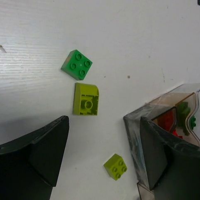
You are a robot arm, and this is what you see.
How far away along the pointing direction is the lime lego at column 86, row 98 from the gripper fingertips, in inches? Estimated 2.9 in.
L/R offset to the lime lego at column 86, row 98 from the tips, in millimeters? Something like 29 mm left.
